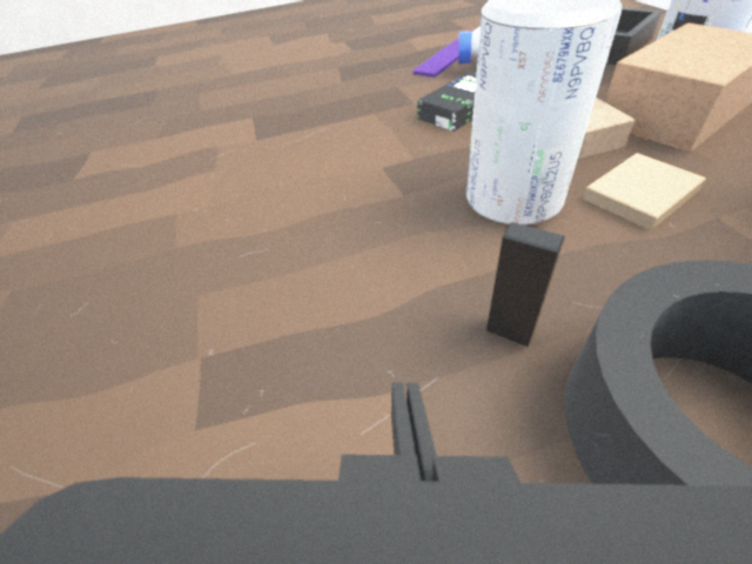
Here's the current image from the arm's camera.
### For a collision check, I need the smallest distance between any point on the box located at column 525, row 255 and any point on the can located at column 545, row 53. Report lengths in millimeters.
77

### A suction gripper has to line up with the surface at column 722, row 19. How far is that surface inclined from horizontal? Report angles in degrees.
90

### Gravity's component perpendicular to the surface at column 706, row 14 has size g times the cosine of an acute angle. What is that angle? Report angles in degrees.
90

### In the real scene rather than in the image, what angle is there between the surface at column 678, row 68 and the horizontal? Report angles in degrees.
1

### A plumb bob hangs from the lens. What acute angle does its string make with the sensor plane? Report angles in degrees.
47

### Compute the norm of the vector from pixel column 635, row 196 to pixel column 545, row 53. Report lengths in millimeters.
125

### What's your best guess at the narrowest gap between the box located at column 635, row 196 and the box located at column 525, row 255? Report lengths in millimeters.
116

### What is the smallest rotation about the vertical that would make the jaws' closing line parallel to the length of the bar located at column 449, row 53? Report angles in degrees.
57

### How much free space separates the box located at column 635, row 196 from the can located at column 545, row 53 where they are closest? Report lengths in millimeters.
13

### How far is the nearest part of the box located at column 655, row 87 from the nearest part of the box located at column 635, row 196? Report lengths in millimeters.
44

